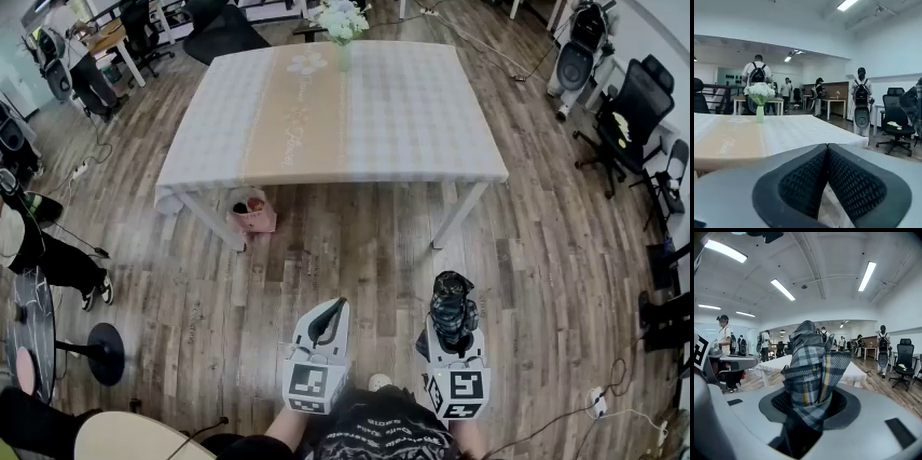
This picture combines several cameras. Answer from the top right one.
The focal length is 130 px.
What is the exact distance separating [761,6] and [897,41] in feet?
13.190

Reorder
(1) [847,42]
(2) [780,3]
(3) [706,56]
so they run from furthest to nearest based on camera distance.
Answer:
1. (3) [706,56]
2. (1) [847,42]
3. (2) [780,3]

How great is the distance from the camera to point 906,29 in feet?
7.697

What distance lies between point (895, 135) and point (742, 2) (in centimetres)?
487.0

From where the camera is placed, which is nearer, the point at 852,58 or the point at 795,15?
the point at 795,15

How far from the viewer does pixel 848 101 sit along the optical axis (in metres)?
4.817

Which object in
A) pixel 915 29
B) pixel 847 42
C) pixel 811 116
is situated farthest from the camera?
pixel 847 42

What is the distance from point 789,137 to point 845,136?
0.344m

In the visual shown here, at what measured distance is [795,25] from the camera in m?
3.318

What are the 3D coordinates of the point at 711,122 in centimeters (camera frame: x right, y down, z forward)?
(-71.3, 9.3, 89.4)

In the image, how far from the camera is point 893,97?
2363 millimetres

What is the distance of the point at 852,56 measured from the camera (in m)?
4.174

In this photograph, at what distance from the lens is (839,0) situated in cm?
269.1

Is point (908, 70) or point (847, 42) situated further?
point (847, 42)

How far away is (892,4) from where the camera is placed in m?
2.236

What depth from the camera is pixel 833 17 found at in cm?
350.6

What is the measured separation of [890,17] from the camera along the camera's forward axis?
8.712 feet

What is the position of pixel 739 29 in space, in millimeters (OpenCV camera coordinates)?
(-1902, -2126, 2842)

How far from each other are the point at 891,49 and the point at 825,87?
11.973 feet

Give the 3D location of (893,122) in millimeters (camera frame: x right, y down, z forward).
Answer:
(1722, 247, 2377)

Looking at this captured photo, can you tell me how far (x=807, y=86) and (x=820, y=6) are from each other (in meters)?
3.907

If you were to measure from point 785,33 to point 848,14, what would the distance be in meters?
2.152

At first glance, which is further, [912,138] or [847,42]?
[847,42]
